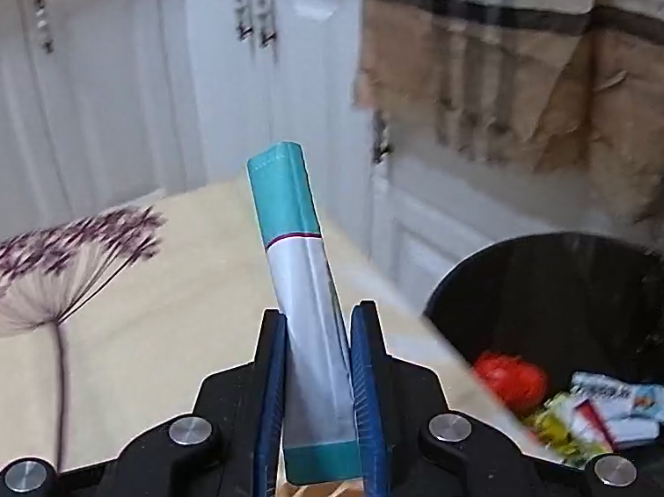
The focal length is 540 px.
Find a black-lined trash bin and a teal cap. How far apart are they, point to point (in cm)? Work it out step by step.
Black-lined trash bin: pixel (566, 302), depth ≈ 43.3 cm
Teal cap: pixel (278, 176), depth ≈ 14.3 cm
Difference in the image plane ≈ 25.0 cm
Depth difference = 43.3 - 14.3 = 29.0 cm
Straight-line distance = √(difference in the image plane² + depth difference²) = √(25.0² + 29.0²) = 38.3 cm
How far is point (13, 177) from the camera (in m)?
1.012
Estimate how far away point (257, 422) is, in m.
0.081
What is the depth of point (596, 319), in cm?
43.0
